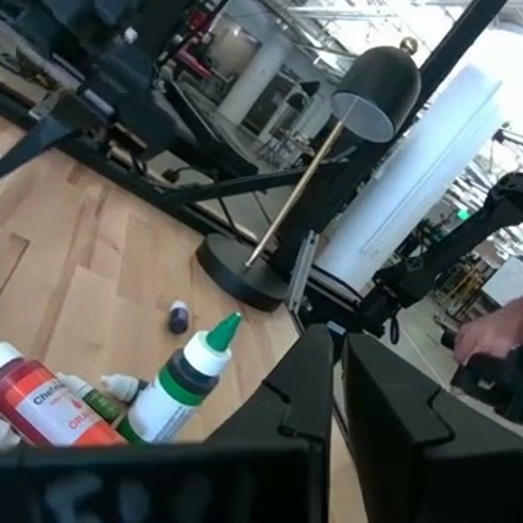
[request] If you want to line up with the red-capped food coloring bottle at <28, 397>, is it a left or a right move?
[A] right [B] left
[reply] B
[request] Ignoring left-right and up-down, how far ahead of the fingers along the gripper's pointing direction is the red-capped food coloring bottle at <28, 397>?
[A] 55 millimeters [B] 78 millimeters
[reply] B
